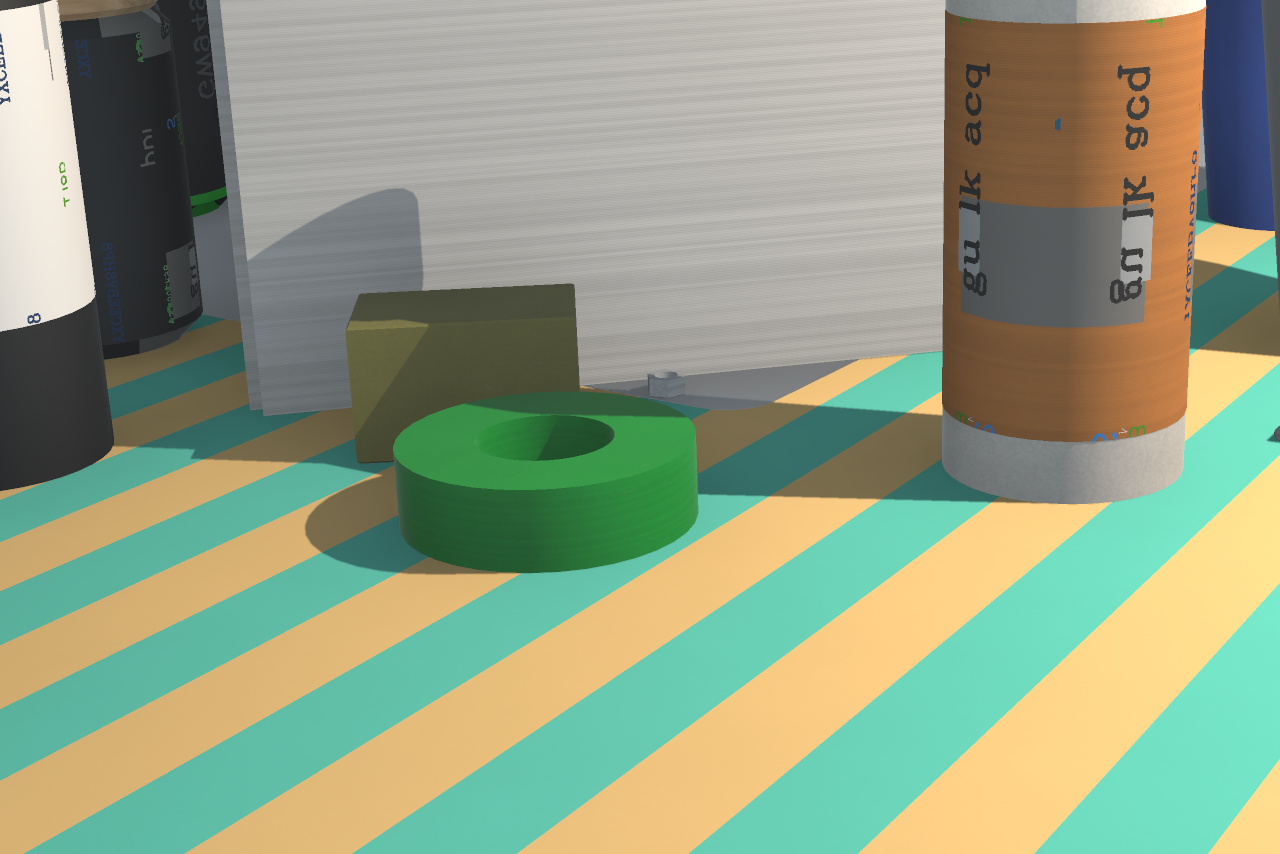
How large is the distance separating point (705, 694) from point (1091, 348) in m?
0.132

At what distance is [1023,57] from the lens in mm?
430

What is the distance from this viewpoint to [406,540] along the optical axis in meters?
0.452

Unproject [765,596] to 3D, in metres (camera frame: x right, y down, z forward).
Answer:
(0.026, 0.035, 0.415)

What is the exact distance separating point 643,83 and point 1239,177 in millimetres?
262

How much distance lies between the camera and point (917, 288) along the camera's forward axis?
1.866 ft

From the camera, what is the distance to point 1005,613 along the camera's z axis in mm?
402

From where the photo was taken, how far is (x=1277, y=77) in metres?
0.544

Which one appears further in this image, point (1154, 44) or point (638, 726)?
point (1154, 44)

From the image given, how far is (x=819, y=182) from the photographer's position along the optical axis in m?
0.554

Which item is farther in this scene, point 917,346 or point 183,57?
point 183,57

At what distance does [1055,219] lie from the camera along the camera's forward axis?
0.438 m

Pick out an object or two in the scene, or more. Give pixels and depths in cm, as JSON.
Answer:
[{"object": "block", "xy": [453, 354], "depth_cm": 49.5}]

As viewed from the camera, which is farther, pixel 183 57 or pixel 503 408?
pixel 183 57

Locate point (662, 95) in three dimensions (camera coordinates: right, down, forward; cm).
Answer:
(0.6, -8.9, 53.8)

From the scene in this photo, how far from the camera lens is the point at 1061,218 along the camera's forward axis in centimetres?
43.7

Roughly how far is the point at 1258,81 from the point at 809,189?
0.694ft

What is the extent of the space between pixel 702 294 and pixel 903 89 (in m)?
0.078
